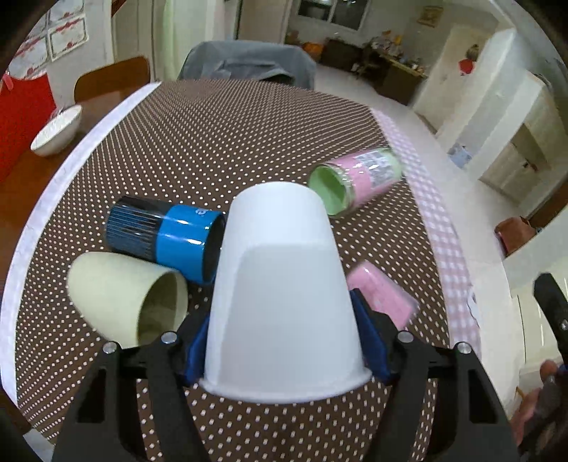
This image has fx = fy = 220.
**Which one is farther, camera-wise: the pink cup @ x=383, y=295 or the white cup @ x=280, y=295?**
The pink cup

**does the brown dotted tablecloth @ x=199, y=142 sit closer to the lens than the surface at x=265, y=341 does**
Nope

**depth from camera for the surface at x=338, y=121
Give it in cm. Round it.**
44 cm

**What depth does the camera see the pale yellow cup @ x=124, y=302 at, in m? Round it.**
0.12 m

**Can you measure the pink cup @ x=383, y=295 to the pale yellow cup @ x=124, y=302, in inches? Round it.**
8 in

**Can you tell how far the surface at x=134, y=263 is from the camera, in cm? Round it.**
15 cm

